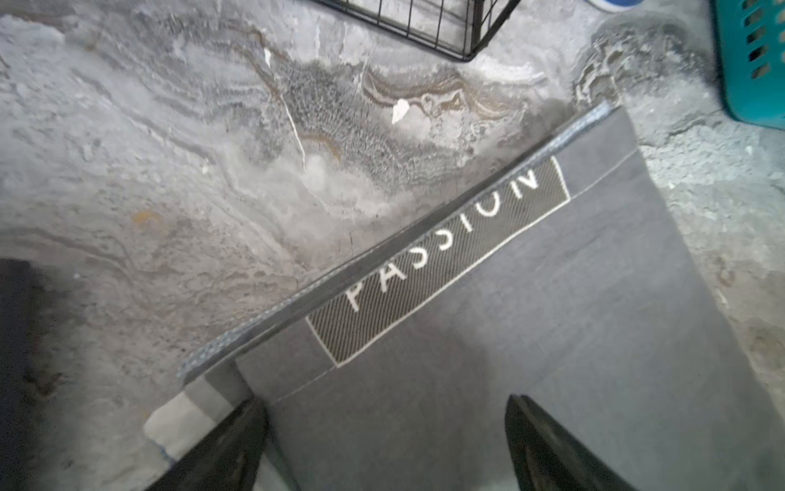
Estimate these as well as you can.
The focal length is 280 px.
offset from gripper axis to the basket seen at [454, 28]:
Right 3.4 centimetres, then up 11.9 centimetres.
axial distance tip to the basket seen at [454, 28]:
10.8 centimetres.
